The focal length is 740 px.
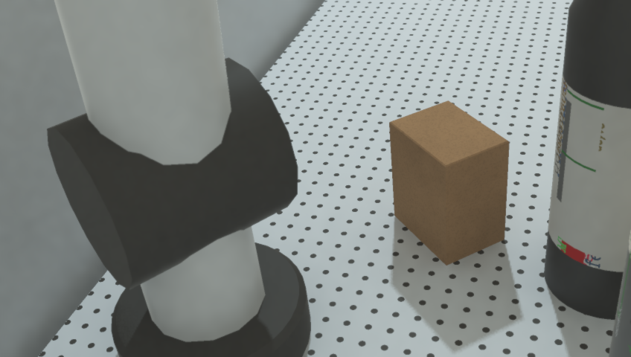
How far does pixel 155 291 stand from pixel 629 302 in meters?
0.247

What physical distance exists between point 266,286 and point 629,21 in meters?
0.256

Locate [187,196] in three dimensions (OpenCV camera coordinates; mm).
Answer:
(-63, 9, 363)

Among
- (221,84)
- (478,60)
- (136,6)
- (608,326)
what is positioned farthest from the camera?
(478,60)

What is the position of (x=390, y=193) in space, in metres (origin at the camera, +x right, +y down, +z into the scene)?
(0.059, 0.012, 0.589)

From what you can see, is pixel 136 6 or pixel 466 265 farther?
pixel 466 265

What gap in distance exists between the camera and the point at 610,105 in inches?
14.97

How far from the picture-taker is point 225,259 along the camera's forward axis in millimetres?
409

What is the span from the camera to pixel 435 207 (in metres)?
0.498

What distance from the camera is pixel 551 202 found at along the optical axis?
45.8cm

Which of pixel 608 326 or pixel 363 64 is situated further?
pixel 363 64

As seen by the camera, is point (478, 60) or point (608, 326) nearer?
point (608, 326)

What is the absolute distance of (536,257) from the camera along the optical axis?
511 millimetres

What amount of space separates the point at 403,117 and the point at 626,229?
0.168 meters

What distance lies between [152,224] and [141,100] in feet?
0.201

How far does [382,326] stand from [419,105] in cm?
28.1

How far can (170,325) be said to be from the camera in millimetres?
432

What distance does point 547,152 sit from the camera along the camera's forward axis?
613 mm

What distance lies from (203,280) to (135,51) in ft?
0.470

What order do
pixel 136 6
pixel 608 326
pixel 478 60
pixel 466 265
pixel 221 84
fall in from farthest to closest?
1. pixel 478 60
2. pixel 466 265
3. pixel 608 326
4. pixel 221 84
5. pixel 136 6

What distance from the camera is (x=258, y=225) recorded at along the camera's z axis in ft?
1.883

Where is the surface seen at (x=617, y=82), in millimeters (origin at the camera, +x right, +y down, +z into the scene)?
(151, -48, 371)

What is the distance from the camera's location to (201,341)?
0.434 m
